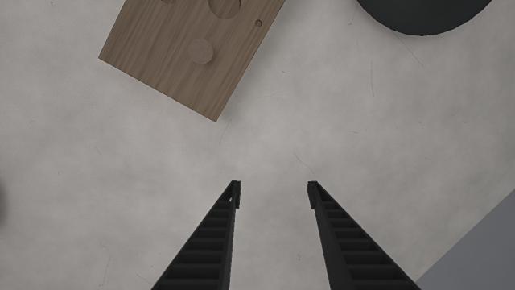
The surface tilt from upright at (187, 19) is 90°.
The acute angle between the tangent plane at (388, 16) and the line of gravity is 73°.
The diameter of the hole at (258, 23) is 0.6 centimeters.
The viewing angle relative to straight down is 19°.
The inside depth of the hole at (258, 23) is 0.3 centimeters.
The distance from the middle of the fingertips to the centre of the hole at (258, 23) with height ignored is 10.0 centimeters.
